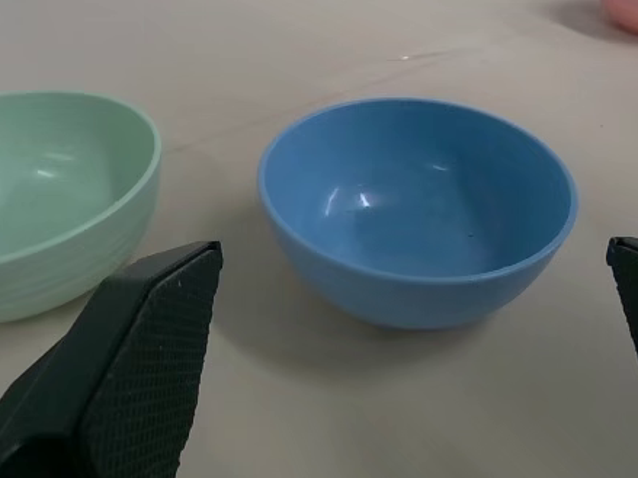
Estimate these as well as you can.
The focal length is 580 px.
1. Which object lies further away from the lens, pixel column 377, row 180 or pixel column 95, row 400?
Pixel column 377, row 180.
2. Pixel column 539, row 223 — depth?
9.2 inches.
3. What distance is there between pixel column 403, row 207 and pixel column 292, row 179?
2.3 inches.
4. depth of pixel column 404, row 291
7.3 inches.
5. Depth to pixel column 292, row 179, please.
10.5 inches.
6. Pick the nearer of pixel column 403, row 207 and pixel column 170, row 297.
Pixel column 170, row 297.
